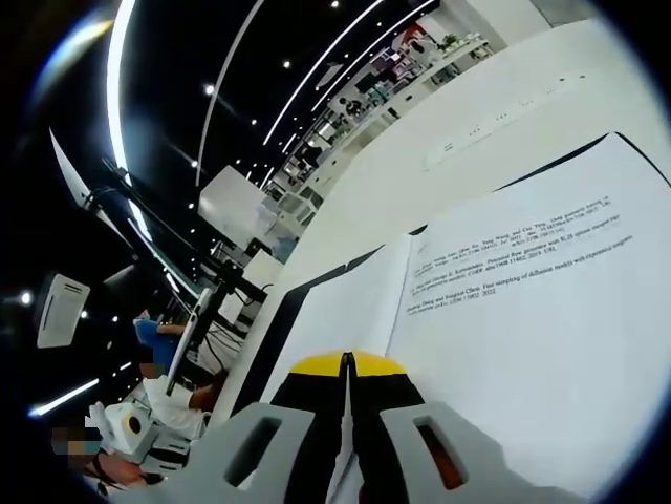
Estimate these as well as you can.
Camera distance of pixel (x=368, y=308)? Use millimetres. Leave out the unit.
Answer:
176
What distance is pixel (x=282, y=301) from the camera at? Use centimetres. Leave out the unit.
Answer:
41
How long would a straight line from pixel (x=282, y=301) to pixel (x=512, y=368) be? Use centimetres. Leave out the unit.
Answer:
39
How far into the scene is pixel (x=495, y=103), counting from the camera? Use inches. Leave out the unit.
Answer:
8
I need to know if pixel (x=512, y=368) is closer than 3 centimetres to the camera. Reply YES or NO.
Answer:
NO
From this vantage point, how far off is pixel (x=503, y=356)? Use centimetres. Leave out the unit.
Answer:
7
